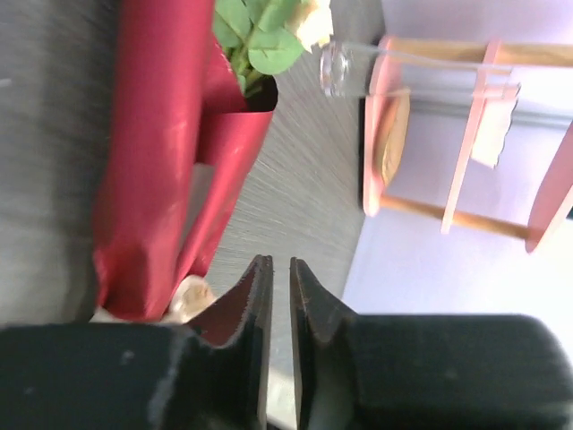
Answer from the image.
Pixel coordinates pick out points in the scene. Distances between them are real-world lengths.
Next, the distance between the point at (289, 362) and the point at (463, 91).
Best guess: 54.8 centimeters.
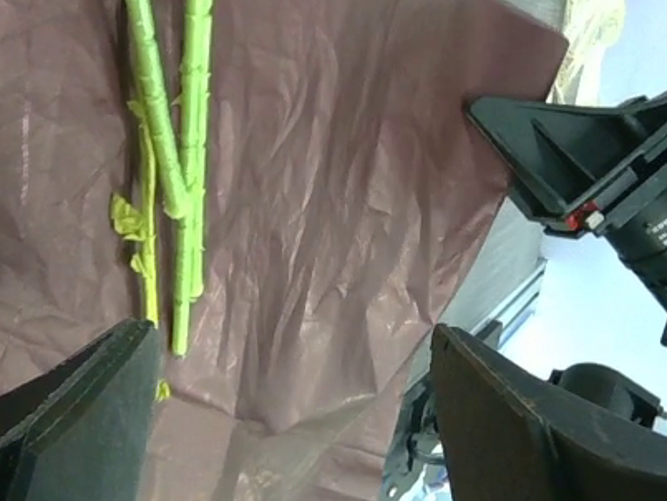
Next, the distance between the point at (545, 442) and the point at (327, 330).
Best guess: 23.4 centimeters.
